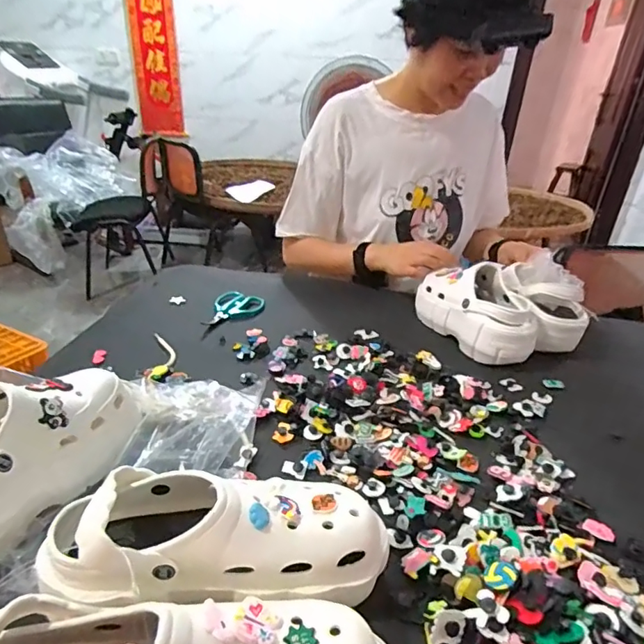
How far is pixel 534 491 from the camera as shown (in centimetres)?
51.8

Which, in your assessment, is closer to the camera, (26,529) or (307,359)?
(26,529)

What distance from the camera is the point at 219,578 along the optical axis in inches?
13.52

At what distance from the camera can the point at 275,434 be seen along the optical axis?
1.908 feet

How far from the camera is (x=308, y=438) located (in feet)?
1.909

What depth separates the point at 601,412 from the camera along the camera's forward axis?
27.07 inches

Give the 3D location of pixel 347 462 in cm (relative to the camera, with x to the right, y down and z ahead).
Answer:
(2.8, 15.7, 54.6)

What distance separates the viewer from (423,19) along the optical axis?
0.885m

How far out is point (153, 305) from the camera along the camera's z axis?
88.0 cm

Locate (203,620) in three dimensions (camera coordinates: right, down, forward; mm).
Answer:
(-69, 173, 270)

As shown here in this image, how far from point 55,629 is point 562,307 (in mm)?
805

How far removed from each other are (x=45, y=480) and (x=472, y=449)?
1.515 feet

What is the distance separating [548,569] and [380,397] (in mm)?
272

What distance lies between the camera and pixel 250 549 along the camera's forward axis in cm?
34.7

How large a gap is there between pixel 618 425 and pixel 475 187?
0.616 meters

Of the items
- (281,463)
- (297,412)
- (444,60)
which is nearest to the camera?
(281,463)

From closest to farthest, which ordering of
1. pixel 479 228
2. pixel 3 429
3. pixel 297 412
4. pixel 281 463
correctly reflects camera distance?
pixel 3 429 < pixel 281 463 < pixel 297 412 < pixel 479 228

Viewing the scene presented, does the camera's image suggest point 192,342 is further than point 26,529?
Yes

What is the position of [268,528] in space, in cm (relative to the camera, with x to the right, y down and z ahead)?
(-4.0, 15.4, 35.5)

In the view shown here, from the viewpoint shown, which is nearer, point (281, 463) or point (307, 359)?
point (281, 463)

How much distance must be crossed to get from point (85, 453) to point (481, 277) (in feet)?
2.182

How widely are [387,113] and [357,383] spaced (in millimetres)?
568

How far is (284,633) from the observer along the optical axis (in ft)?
0.940
